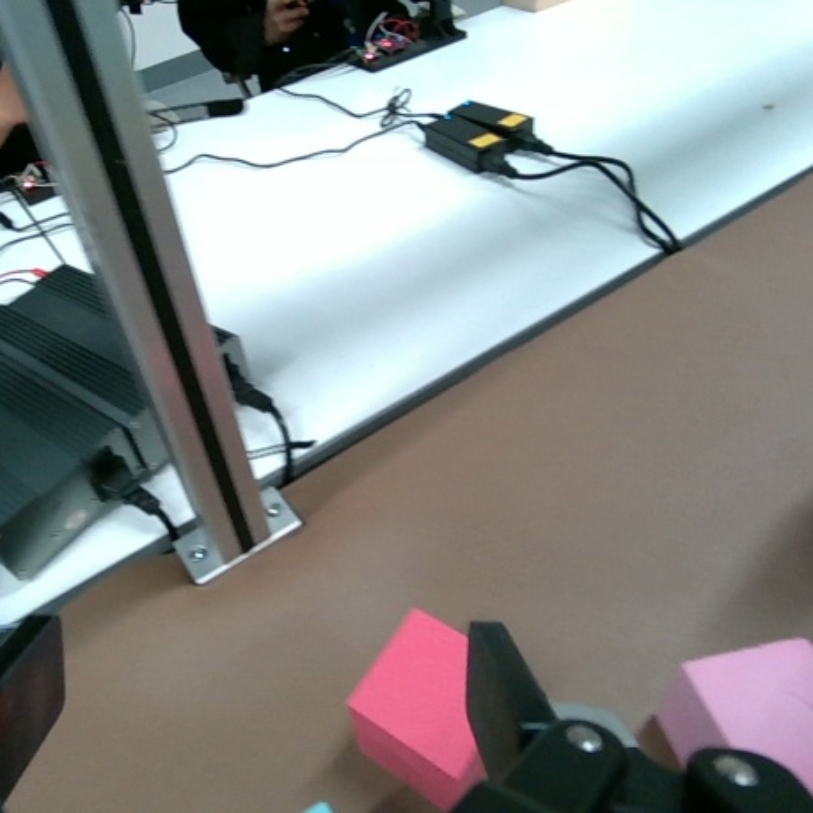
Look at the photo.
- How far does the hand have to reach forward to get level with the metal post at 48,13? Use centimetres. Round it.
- 8 centimetres
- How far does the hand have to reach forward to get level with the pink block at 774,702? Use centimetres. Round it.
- 13 centimetres
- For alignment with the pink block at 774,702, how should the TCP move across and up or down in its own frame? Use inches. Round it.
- right 8 inches / down 3 inches
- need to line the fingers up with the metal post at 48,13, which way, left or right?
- left
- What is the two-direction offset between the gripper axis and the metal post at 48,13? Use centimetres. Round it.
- left 8 centimetres / up 19 centimetres
